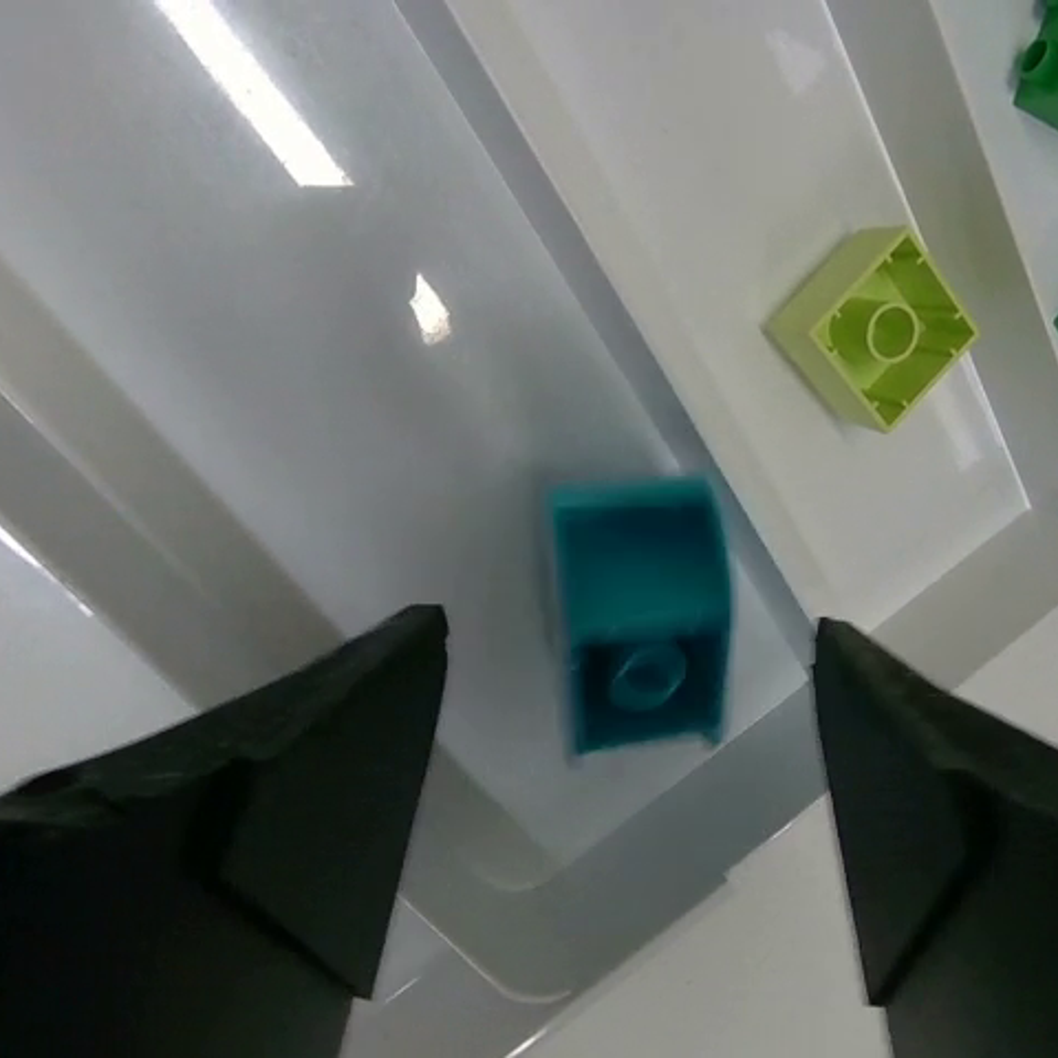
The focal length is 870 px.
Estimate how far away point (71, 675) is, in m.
0.174
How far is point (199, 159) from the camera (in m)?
0.154
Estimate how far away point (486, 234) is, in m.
0.174
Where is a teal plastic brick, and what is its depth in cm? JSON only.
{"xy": [642, 618], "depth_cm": 16.3}
